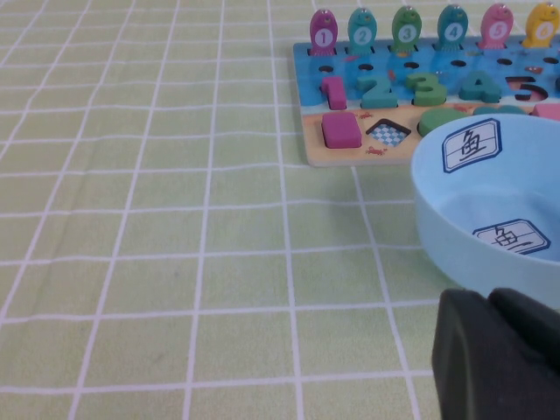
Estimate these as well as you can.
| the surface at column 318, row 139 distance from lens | 37 cm |
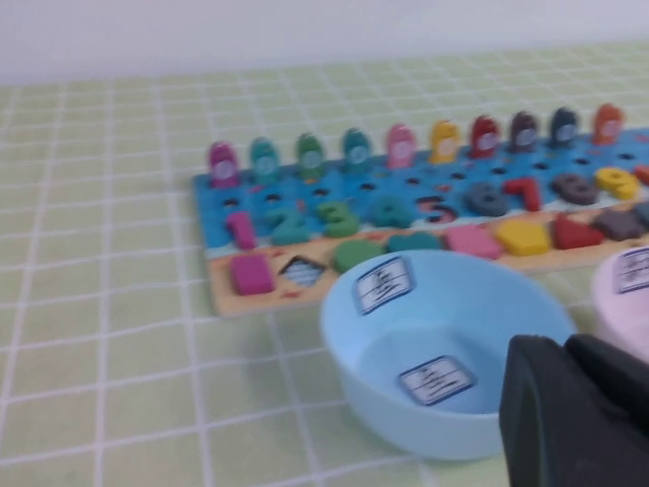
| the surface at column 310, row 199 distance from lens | 47 cm |
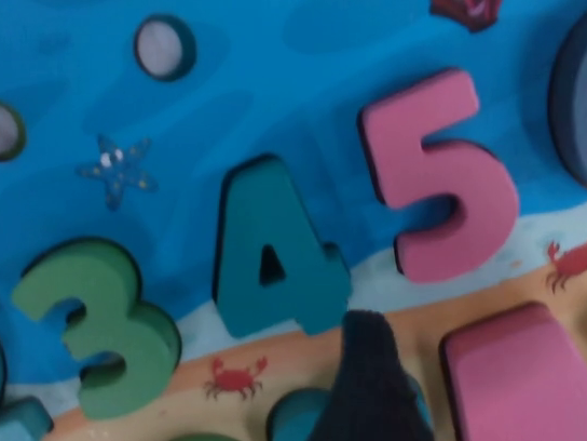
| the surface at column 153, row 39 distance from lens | 13 cm |
